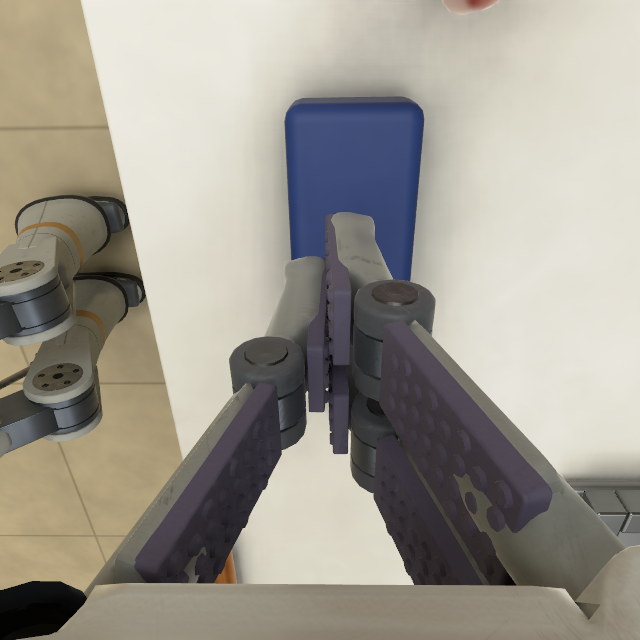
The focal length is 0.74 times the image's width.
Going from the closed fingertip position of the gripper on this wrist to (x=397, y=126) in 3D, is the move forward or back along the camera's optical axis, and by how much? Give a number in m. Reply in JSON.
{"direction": "forward", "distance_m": 0.035}

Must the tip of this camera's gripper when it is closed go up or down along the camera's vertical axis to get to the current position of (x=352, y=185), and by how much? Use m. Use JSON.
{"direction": "up", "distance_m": 0.047}

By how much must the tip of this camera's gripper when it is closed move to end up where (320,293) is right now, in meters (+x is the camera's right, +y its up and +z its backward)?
(-0.002, 0.004, 0.011)

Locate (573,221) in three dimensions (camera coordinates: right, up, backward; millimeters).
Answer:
(113, 44, -212)

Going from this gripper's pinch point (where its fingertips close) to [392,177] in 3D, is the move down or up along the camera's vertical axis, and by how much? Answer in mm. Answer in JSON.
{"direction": "up", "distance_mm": 49}

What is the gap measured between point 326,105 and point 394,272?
6.8 cm

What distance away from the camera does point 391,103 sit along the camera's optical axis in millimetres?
166

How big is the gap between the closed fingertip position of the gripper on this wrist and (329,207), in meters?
0.064

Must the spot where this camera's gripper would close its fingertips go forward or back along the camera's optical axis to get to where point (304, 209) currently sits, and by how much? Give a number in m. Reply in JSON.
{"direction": "forward", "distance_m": 0.050}

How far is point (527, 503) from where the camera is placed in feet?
0.164

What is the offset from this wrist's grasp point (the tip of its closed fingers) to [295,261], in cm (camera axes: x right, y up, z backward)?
(-0.9, 1.4, -0.4)

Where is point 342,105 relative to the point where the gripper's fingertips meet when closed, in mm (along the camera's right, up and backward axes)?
(5, 72, -35)

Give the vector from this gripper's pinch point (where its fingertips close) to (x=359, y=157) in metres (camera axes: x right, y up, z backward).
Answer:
(0.012, 0.055, -0.040)

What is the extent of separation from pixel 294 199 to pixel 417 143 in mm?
49

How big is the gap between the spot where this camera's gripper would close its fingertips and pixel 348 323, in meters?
0.036

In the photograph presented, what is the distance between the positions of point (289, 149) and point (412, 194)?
48mm

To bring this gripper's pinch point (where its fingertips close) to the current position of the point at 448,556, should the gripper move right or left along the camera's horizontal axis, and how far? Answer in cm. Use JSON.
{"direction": "right", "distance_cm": 1.7}

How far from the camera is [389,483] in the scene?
90 mm

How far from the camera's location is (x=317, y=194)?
7.00 inches

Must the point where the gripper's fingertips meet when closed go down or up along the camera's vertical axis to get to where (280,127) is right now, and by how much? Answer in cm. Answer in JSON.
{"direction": "up", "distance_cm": 7.6}
